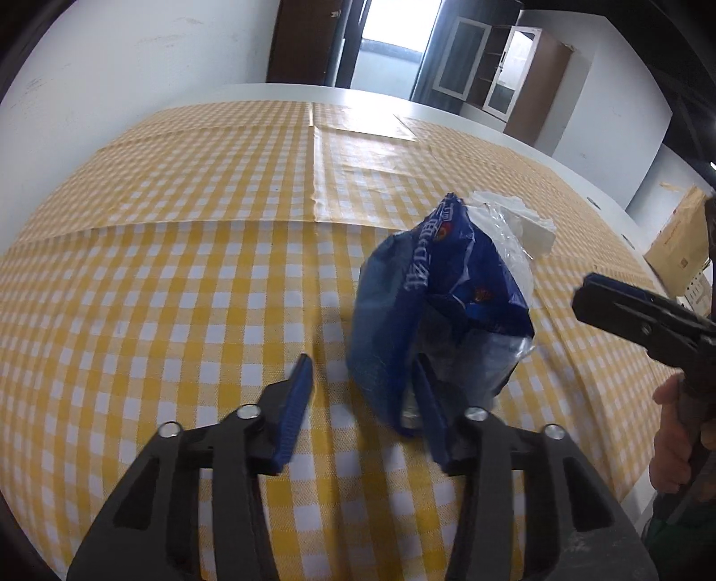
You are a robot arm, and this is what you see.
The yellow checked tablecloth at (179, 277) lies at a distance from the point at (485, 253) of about 17 cm.
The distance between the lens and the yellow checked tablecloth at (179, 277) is 14 cm.
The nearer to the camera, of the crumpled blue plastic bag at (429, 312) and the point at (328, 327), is the crumpled blue plastic bag at (429, 312).
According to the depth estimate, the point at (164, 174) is 22 cm from the camera.
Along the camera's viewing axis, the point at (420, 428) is 11 cm out.
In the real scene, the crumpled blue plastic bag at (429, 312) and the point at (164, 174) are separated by 30 cm, point to point.
